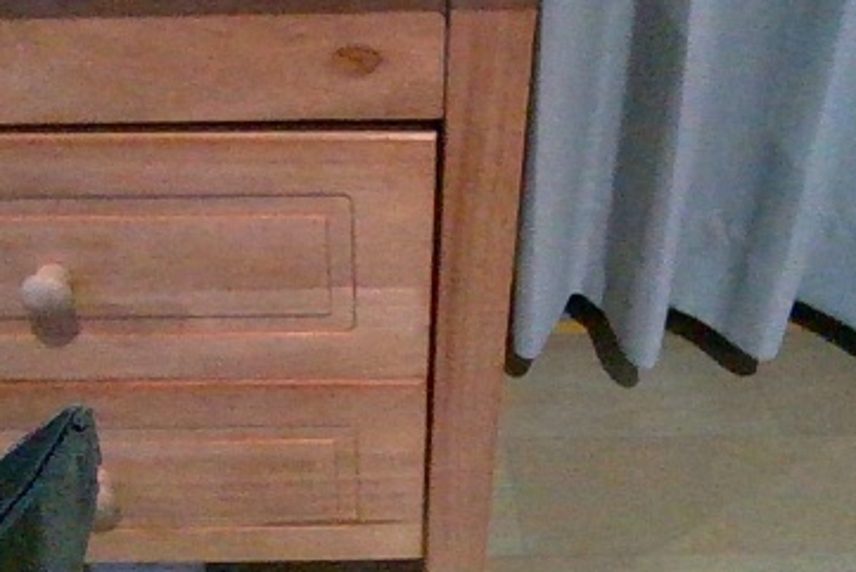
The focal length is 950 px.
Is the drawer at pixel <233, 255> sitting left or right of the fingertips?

Left.

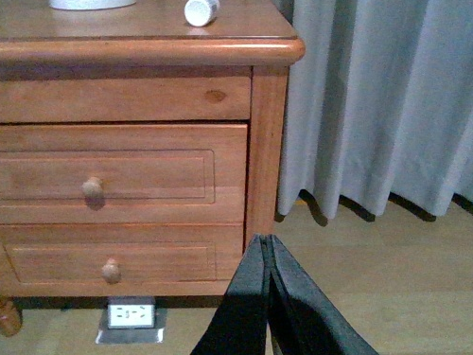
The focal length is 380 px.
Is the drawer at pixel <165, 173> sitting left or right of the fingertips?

Left.

